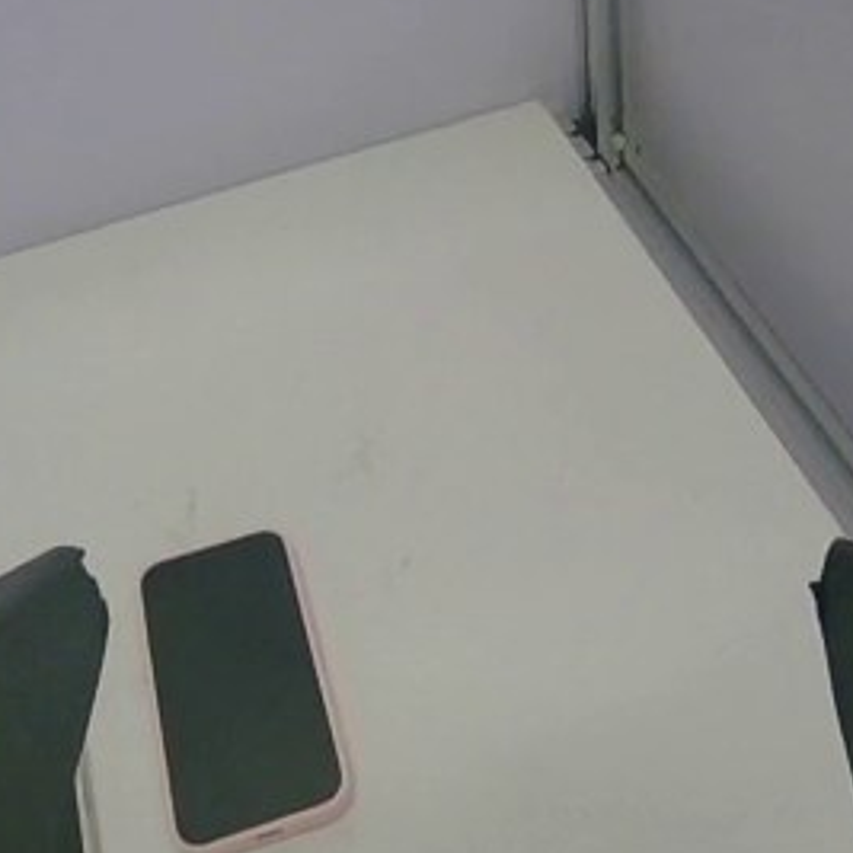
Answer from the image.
<question>If this image were projected onto a see-through screen, is the phone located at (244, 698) on the right or left for viewers behind the screen?</question>
<answer>right</answer>
<question>If someone blew on the phone from the side facing away from the middle of the photo, which way would it drift in the image, right or left?</question>
<answer>right</answer>
